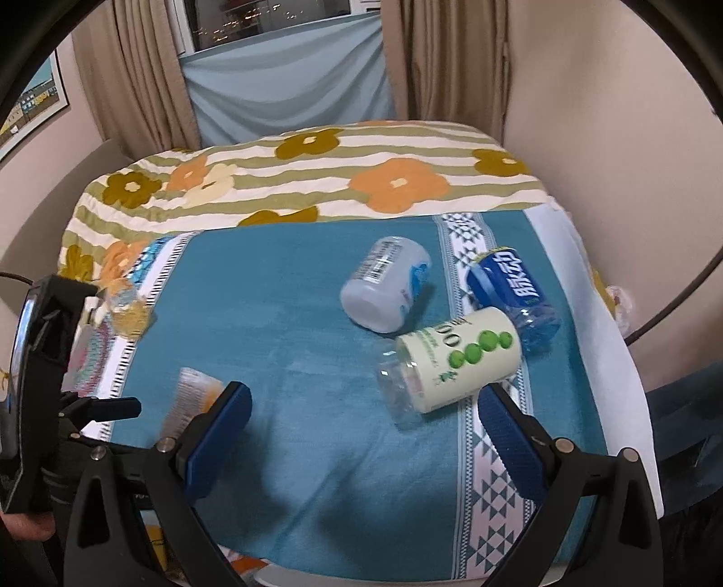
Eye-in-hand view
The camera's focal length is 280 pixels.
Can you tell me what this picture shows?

A two-fingered gripper reaches over a blue cloth with several containers lying on it, with a flowered striped cover, curtains and a window behind.

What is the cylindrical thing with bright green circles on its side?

A bottle or jar with a label

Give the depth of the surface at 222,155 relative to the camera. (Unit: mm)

952 mm

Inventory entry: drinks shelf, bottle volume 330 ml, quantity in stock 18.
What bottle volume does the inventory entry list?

330 ml

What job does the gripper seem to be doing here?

Picking up or sorting containers

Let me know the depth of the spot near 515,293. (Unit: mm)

202 mm

